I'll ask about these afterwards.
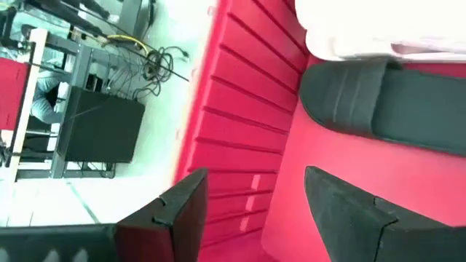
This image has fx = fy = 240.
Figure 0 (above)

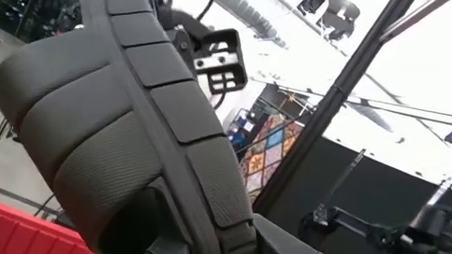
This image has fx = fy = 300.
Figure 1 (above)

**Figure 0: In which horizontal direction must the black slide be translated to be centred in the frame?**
left

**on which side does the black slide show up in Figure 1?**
left

